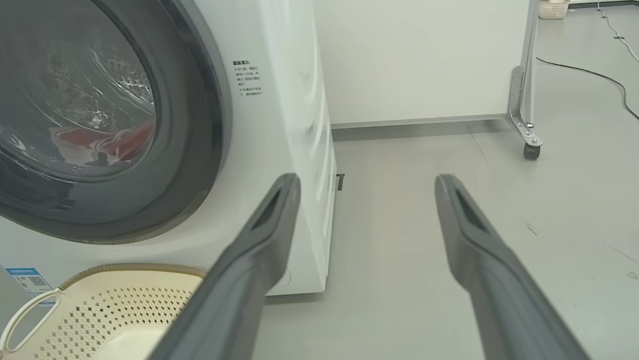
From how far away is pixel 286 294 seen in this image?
0.651 meters

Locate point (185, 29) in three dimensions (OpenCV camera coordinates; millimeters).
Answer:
(-143, -161, 380)

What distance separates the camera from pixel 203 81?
0.403 m

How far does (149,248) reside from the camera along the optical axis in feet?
1.974

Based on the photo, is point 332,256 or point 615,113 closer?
point 332,256

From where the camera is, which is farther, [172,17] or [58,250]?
[58,250]

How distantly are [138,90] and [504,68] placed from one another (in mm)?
927

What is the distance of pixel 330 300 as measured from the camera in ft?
2.141

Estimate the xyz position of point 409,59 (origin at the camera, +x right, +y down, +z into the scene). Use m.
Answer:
(0.256, -0.346, 0.968)

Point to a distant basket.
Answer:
[553, 7]

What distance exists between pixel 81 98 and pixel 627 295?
3.128ft

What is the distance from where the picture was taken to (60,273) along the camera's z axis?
655mm

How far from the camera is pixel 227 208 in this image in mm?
547

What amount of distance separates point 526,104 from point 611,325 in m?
0.691

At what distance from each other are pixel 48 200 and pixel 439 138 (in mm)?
1004

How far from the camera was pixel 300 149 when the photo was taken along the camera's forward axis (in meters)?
0.521

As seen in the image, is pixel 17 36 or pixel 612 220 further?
pixel 612 220

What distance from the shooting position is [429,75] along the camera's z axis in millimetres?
987
